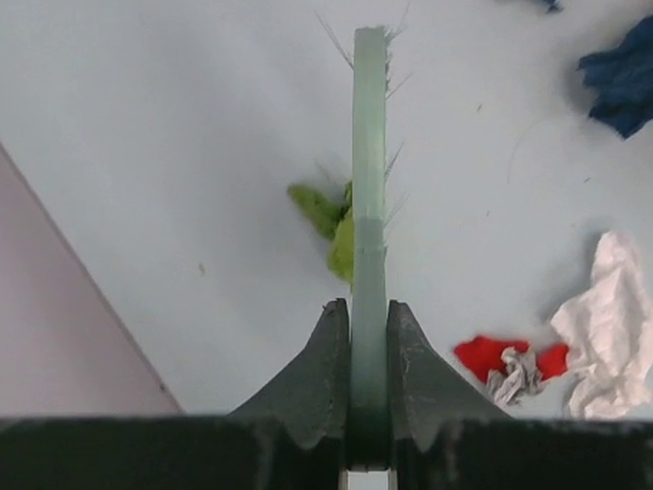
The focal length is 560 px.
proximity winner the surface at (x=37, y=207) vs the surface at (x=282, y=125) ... The surface at (x=282, y=125)
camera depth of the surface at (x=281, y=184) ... 0.438 m
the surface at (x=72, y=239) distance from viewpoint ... 0.539 m
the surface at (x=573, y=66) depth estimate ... 0.337 m
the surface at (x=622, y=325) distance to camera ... 0.337 m
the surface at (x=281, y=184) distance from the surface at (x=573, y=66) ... 0.225 m
